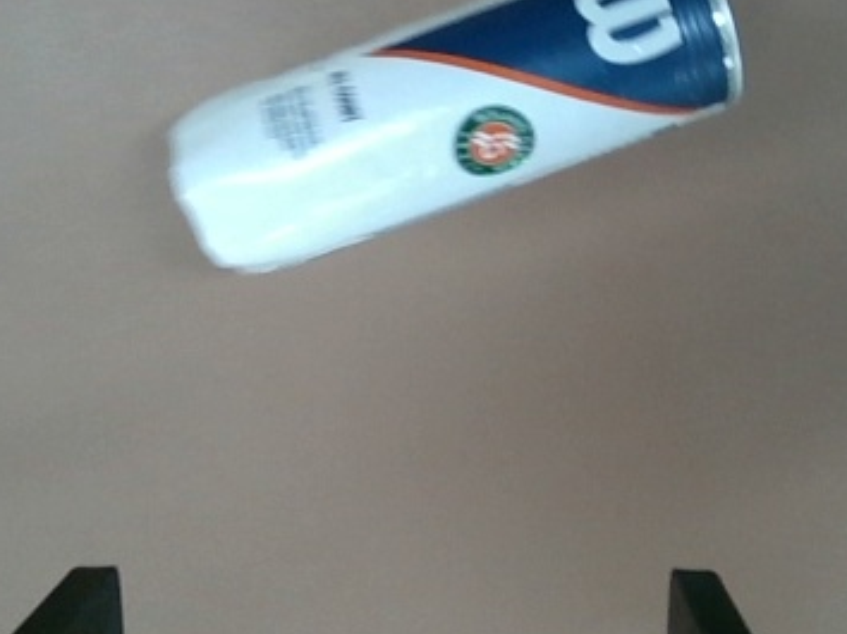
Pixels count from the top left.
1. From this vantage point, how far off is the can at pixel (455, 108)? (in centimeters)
Maybe 33.1 cm.
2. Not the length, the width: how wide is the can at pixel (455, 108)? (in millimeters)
67 mm
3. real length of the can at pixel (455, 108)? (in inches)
Looks like 8.2 in.
